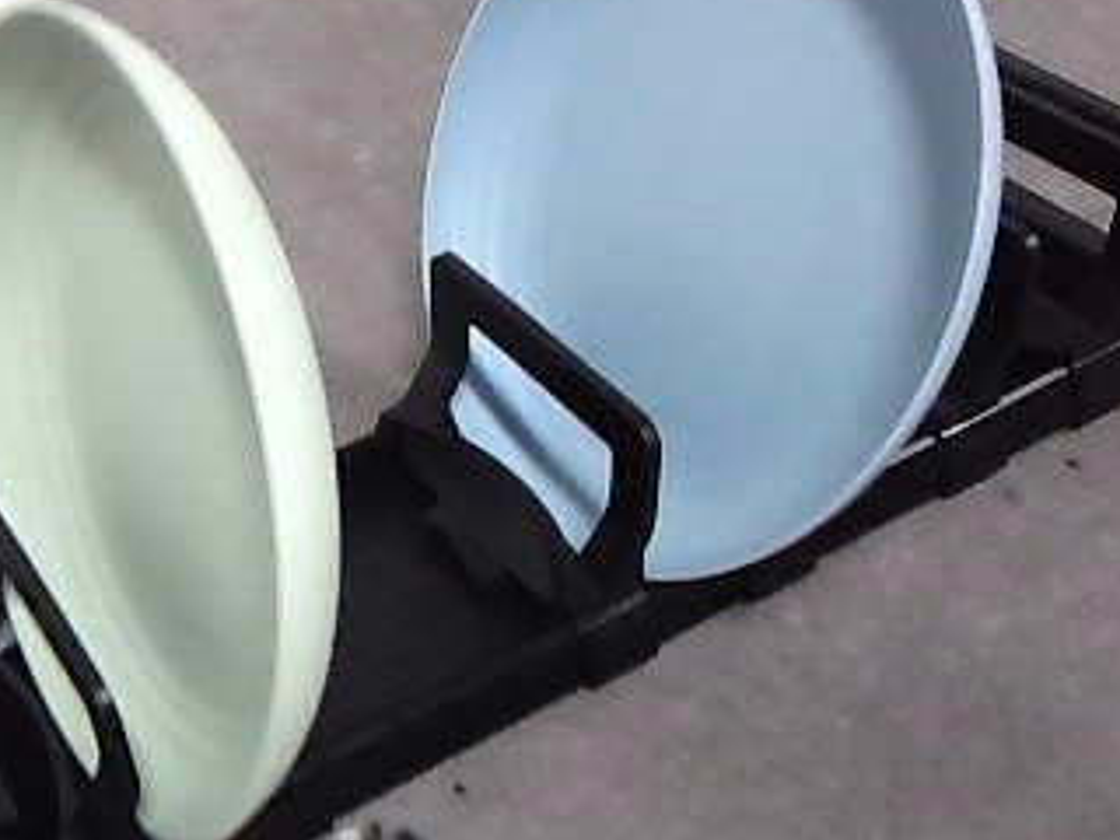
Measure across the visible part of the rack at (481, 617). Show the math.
Real span ≈ 12.9 cm
Edges: (451, 255), (623, 669)
Span in pixels = √((623 - 451)² + (669 - 255)²) = 448 px
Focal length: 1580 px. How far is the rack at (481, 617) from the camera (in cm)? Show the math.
Distance = focal length · real span / span in pixels = 1580 · 12.9 / 448 = 45.5 cm
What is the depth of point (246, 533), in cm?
36.1
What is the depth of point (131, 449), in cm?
41.3
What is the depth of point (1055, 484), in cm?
47.4
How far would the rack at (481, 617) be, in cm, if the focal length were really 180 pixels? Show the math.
Distance = focal length · real span / span in pixels = 180 · 12.9 / 448 = 5.2 cm
